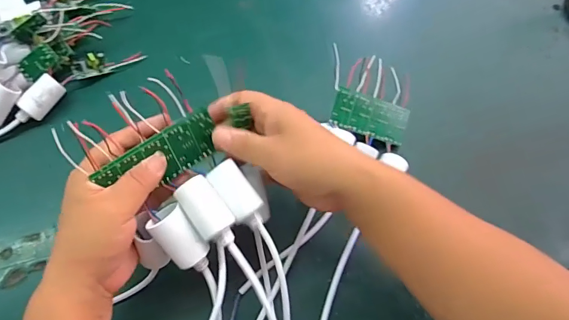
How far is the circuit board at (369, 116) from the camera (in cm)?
41.1
